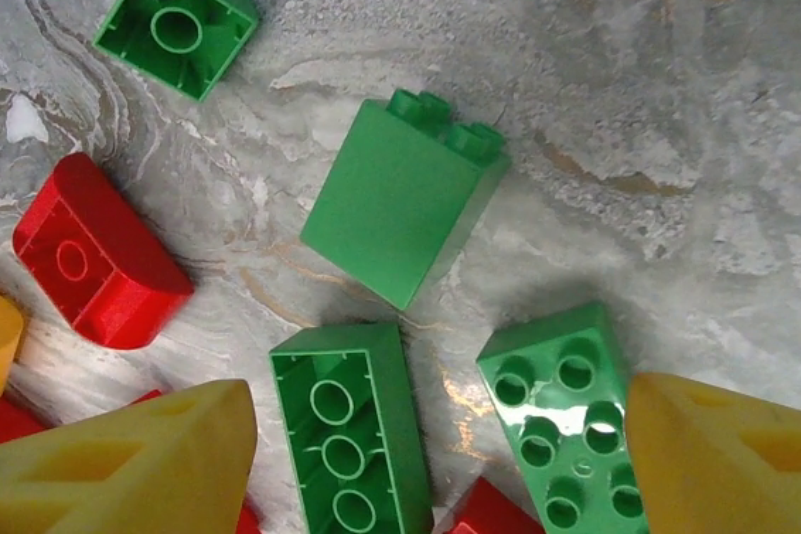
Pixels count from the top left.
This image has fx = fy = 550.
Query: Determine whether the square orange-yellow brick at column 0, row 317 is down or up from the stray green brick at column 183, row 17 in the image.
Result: Down
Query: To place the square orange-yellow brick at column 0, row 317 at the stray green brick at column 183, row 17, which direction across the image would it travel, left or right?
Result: Right
